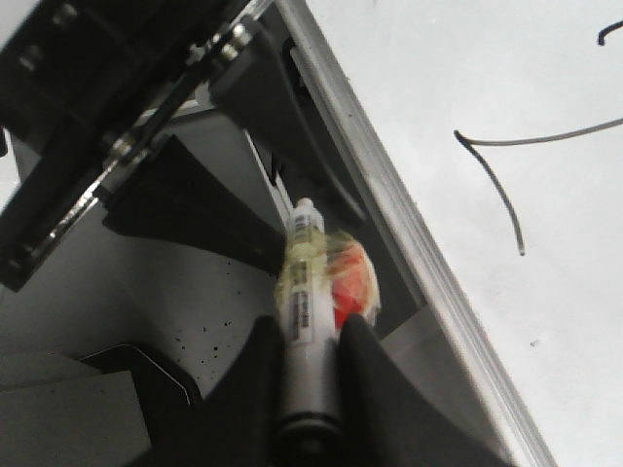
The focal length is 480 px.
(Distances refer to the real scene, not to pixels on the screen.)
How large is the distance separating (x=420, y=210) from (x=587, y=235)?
0.280 feet

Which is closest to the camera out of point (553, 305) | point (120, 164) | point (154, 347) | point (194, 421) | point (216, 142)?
point (194, 421)

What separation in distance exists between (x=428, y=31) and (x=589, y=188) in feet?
0.42

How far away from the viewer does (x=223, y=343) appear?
1.12 m

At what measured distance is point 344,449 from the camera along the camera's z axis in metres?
0.11

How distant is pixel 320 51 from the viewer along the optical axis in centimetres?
33.2

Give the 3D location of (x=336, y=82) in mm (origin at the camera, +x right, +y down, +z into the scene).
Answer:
(19, -94, 322)

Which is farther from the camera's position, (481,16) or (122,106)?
(481,16)

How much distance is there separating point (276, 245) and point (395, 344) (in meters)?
0.15

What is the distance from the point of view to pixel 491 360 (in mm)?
250

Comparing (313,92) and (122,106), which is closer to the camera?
(122,106)

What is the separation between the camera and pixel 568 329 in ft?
0.75

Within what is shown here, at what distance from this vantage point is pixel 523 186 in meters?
0.25

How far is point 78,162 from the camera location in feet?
0.45

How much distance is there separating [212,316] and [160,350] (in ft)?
0.45

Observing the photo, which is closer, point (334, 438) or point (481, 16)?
point (334, 438)

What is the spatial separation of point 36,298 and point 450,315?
1.12m

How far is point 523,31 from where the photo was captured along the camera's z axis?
252 millimetres

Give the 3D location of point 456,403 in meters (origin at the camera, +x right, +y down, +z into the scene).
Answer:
(0.079, 0.097, 0.259)

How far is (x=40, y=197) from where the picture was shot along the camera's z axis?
5.87 inches

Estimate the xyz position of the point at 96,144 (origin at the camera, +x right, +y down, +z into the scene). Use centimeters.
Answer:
(-5.8, -2.1, 13.2)

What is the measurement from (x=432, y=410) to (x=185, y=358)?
1.08 meters

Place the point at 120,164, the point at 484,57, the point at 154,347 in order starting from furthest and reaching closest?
the point at 154,347, the point at 484,57, the point at 120,164
